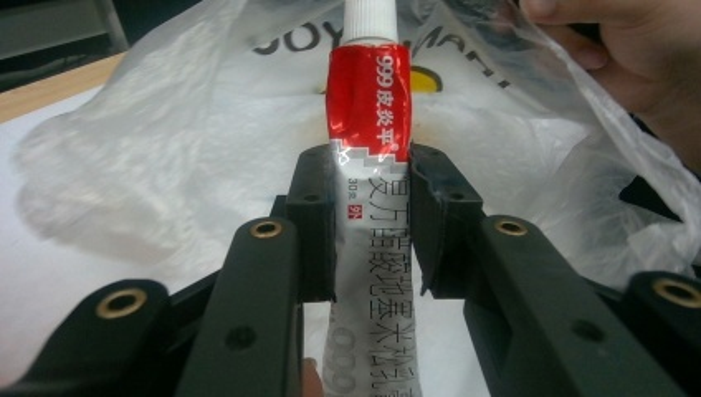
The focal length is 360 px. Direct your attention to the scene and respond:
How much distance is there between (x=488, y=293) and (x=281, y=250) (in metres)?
0.04

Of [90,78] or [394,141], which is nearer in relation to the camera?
[394,141]

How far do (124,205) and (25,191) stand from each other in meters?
0.08

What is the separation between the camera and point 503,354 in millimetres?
68

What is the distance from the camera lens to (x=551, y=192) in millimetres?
315

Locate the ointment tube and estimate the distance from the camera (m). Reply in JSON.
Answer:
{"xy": [369, 100], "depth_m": 0.089}

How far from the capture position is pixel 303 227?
0.08m

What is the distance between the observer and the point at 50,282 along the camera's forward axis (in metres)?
0.23

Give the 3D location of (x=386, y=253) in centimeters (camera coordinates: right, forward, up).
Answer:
(0.9, 9.7, -1.5)

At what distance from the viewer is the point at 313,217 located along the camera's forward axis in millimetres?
81

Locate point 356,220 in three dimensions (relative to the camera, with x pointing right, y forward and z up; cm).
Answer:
(0.1, 9.9, -0.6)

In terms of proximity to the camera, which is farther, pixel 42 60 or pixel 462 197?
pixel 42 60

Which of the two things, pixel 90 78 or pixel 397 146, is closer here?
pixel 397 146

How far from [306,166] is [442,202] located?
0.04 meters

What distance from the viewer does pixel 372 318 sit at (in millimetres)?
94

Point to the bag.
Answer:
(164, 149)

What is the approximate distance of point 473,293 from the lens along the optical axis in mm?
82

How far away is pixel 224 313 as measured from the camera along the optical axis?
0.06 m

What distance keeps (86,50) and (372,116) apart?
1839mm
